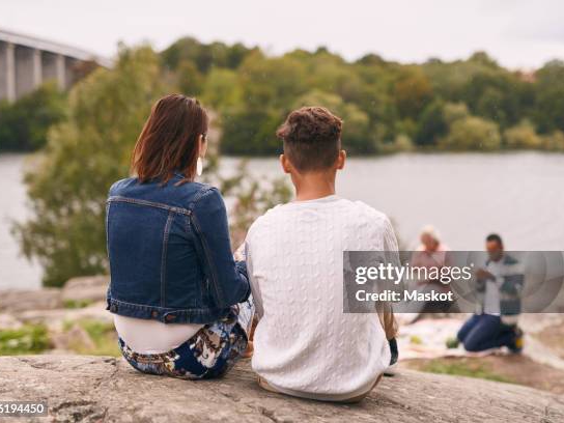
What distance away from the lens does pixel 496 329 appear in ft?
25.5

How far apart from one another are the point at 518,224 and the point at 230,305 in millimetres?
24962

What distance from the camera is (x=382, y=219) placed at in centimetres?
282

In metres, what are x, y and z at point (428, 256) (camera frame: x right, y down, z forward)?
(1.94, 0.60, 9.51)

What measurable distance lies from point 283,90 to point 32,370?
1955cm

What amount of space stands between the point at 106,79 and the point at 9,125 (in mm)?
29232

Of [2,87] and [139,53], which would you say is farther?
[2,87]

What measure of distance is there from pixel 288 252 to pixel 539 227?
24288 millimetres

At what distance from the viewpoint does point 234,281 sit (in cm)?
296

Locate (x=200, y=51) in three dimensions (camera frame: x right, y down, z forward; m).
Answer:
(-3.38, -6.66, 29.97)

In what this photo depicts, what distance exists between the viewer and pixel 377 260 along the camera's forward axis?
282cm

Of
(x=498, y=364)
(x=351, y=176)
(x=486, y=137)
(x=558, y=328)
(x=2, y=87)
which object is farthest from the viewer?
(x=2, y=87)

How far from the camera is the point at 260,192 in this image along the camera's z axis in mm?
18894

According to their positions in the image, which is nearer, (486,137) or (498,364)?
(498,364)

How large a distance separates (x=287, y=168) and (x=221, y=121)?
19081 millimetres

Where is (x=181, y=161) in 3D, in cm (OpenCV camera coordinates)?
(-42, -21, 303)

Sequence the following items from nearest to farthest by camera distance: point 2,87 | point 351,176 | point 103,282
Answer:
point 103,282 < point 351,176 < point 2,87

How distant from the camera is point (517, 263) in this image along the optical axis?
748 centimetres

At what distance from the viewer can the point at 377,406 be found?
125 inches

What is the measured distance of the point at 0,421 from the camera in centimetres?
262

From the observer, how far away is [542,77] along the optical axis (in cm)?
2180

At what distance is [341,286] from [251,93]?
20.6 metres

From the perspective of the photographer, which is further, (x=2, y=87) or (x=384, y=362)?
(x=2, y=87)
